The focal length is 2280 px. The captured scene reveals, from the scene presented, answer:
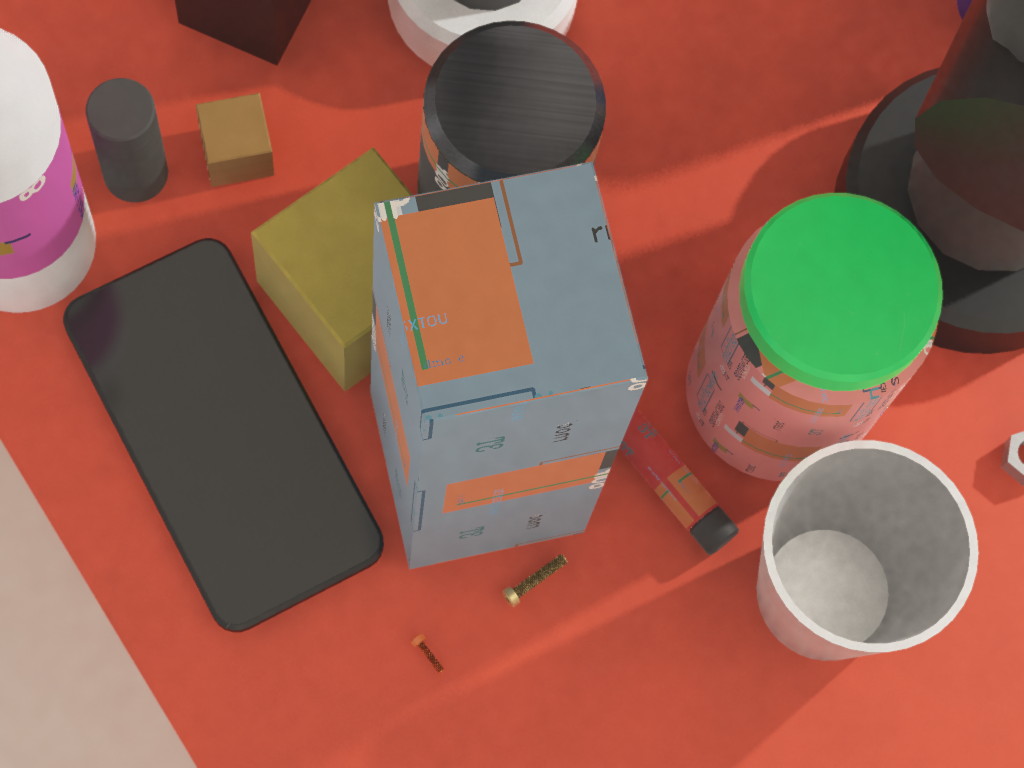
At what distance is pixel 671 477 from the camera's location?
35.03 inches

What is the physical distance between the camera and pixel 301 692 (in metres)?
0.87

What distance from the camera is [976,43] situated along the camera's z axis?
0.77m

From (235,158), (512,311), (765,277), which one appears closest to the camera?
(512,311)

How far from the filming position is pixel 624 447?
896mm

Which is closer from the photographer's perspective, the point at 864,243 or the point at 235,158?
the point at 864,243

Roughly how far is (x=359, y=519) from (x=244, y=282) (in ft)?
0.35

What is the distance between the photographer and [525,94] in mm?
817

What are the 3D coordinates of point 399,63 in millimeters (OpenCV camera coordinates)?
(-47, -134, 950)

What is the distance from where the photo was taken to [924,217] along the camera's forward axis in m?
0.90

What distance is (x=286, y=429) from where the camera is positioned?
89.3 centimetres

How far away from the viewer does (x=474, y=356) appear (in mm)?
696

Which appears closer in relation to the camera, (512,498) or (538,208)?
(538,208)

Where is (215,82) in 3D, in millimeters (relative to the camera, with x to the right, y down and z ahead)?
(-123, -125, 943)

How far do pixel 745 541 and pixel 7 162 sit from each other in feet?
1.06

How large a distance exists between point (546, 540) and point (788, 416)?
12.3 cm

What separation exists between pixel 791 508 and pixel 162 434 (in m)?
0.24
